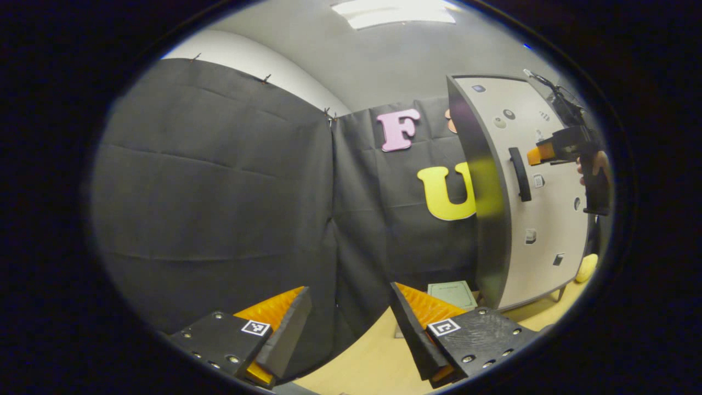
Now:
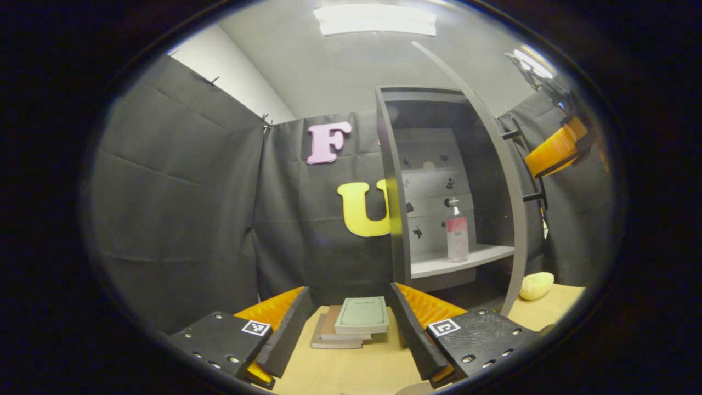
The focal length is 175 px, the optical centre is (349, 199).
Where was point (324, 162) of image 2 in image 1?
[399, 149]
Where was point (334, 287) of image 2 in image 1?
[417, 274]
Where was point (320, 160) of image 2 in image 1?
[395, 147]
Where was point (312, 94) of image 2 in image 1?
[362, 85]
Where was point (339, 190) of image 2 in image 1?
[419, 175]
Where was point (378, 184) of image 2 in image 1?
[457, 167]
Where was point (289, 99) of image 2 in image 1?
[341, 93]
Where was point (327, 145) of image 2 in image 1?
[400, 132]
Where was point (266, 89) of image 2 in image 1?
[314, 84]
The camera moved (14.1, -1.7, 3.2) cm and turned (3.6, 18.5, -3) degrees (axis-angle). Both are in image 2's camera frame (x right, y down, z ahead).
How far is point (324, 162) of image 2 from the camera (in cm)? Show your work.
In image 1: (399, 149)
Lens distortion: too large to triangulate
Depth by eye ≈ 103.9 cm
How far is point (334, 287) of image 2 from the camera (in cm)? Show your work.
In image 1: (417, 274)
Lens distortion: too large to triangulate
Depth by eye ≈ 84.0 cm
